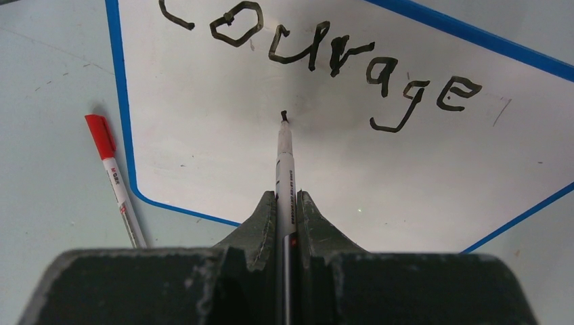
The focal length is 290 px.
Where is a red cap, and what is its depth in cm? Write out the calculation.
Pixel: (96, 121)
Edge pixels: (94, 114), (110, 157)
Size in pixels = sqrt((110 - 94)^2 + (157 - 114)^2) = 46 px
Real size: about 4.1 cm
Distance = focal length * real size / size in pixels = 290 * 4.1 / 46 = 25.8 cm
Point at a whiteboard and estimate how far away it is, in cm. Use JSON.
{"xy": [433, 157], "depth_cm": 17.9}
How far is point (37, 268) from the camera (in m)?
0.26
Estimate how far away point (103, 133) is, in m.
0.26
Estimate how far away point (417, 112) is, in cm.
15.8
